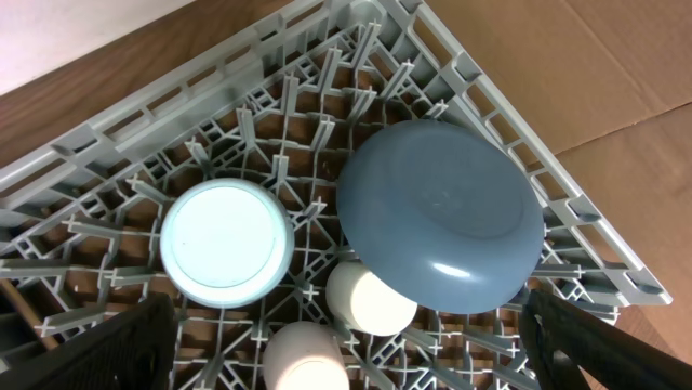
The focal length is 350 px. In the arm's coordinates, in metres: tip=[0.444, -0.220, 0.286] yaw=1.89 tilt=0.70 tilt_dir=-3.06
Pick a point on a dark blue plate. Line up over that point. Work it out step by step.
Dark blue plate: pixel (439, 217)
Spot straight below the gripper: (291, 293)
Error right in the image ≈ 0.109 m
Error up in the image ≈ 0.061 m
Image right, in the arm's axes = (cos(yaw), sin(yaw)) = (cos(1.89), sin(1.89)) = (-0.314, 0.949)
Image up, in the arm's axes = (-sin(yaw), cos(yaw)) = (-0.949, -0.314)
Move = error right × image right + error up × image up = 0.109 × (-0.314, 0.949) + 0.061 × (-0.949, -0.314) = (-0.092, 0.084) m
New position = tip + move = (0.444, -0.220) + (-0.092, 0.084) = (0.352, -0.136) m
Length of the move = √((-0.092)² + 0.084²) = 0.125 m
Lined up already (within 0.02 m)? 0.125 ≥ 0.02, so no
